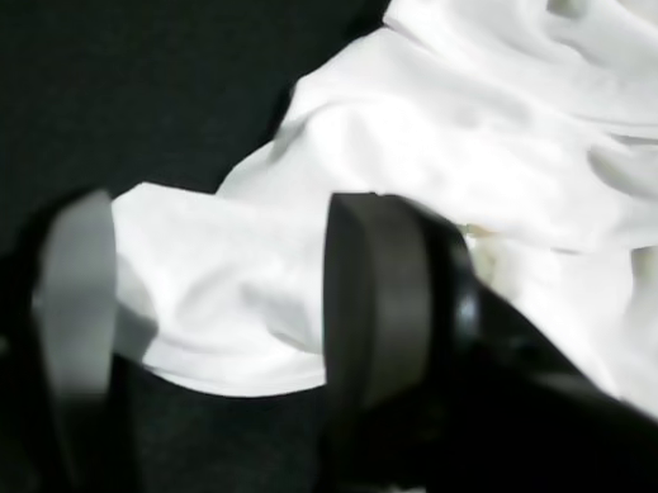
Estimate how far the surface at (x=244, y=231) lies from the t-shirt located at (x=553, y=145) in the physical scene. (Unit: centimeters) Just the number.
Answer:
11.9
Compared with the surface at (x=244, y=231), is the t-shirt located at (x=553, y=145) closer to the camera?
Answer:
nope
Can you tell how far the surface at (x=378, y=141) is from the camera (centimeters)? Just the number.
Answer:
23.3
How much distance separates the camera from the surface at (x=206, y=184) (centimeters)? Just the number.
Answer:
23.3
